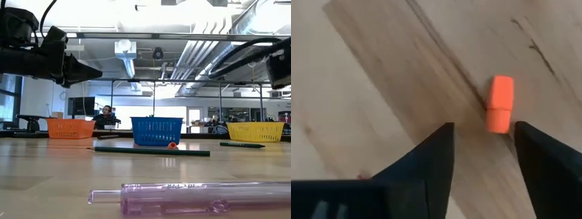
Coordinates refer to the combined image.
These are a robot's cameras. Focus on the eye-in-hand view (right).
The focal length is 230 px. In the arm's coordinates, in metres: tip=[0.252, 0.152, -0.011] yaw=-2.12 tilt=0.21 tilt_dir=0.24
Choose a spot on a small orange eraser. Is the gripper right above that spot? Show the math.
Small orange eraser: at (499, 103)
Where the gripper would land: (488, 131)
Offset right in the picture: about 0.005 m
Offset up in the picture: about 0.015 m
Picture right, in the arm's axes = (cos(yaw), sin(yaw)) = (cos(-2.12), sin(-2.12)) = (-0.522, -0.853)
Picture up, in the arm's axes = (-sin(yaw), cos(yaw)) = (0.853, -0.522)
Move = offset right * picture right + offset up * picture up = 0.005 * (-0.522, -0.853) + 0.015 * (0.853, -0.522) = (0.010, -0.012) m
New position = tip + move = (0.252, 0.152) + (0.010, -0.012) = (0.262, 0.140) m
Length of the move = sqrt(0.010^2 + (-0.012)^2) = 0.016 m
Lined up (within 0.02 m)? 0.016 < 0.02, so yes
